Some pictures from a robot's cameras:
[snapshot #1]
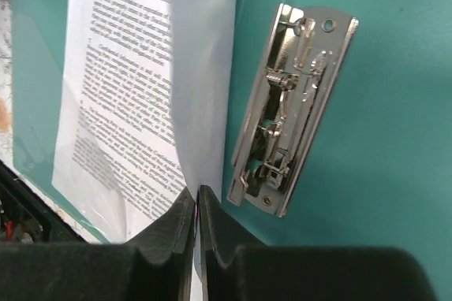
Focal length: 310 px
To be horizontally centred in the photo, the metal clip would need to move left.
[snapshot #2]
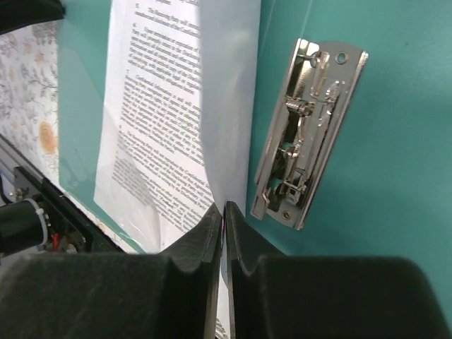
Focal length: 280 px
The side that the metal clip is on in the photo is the right.
